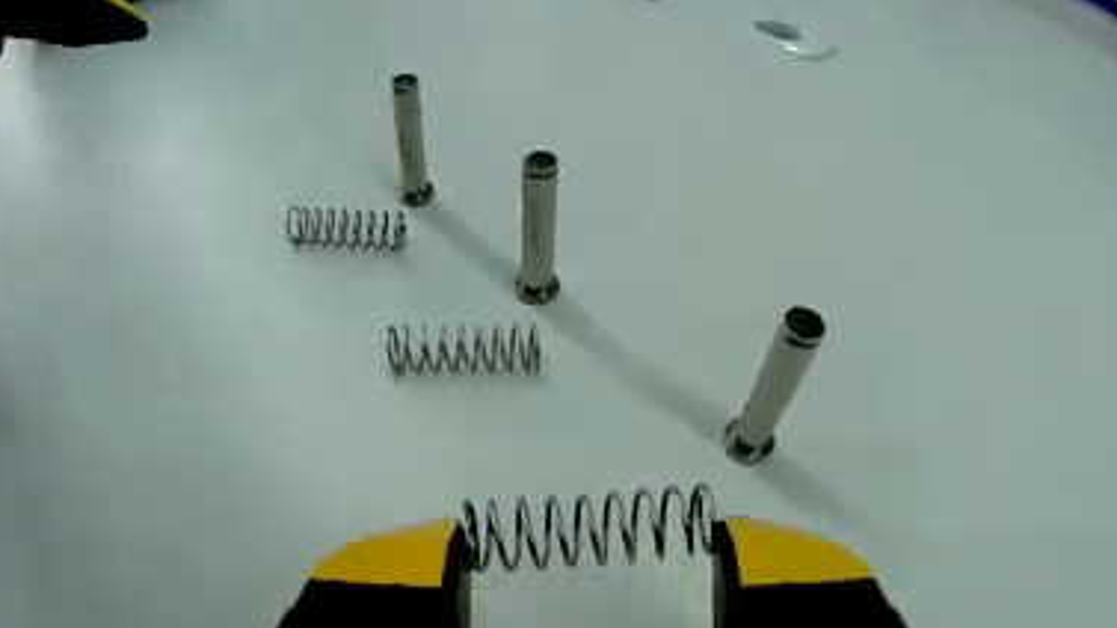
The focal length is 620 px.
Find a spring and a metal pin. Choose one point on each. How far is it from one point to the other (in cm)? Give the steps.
Spring: pixel (487, 345), depth ≈ 20.9 cm
Metal pin: pixel (751, 433), depth ≈ 17.7 cm
Difference across the image ≈ 8.7 cm
Depth difference = 20.9 - 17.7 = 3.2 cm
Distance = sqrt(difference across the image^2 + depth difference^2) = sqrt(8.7^2 + 3.2^2) = 9.3 cm
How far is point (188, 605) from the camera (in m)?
0.123
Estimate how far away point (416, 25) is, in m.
0.434
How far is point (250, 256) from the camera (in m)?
0.235
